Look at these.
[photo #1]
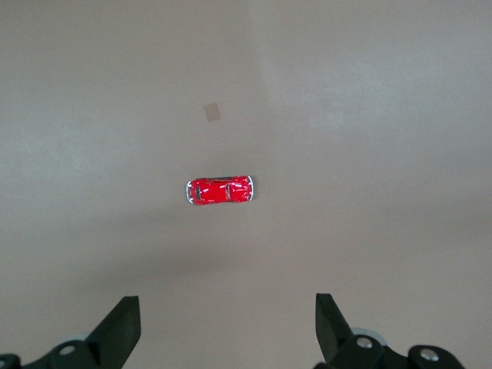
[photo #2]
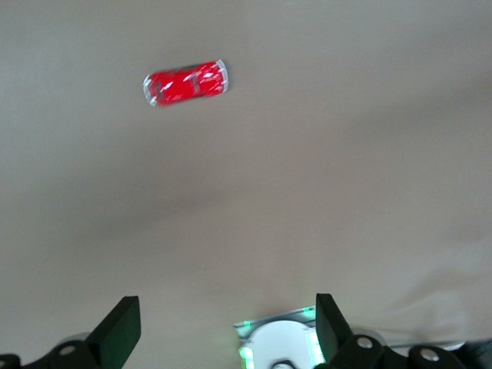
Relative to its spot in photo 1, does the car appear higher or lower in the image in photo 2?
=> higher
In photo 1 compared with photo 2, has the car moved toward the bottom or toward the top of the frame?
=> toward the bottom
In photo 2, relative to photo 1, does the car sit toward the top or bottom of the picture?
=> top
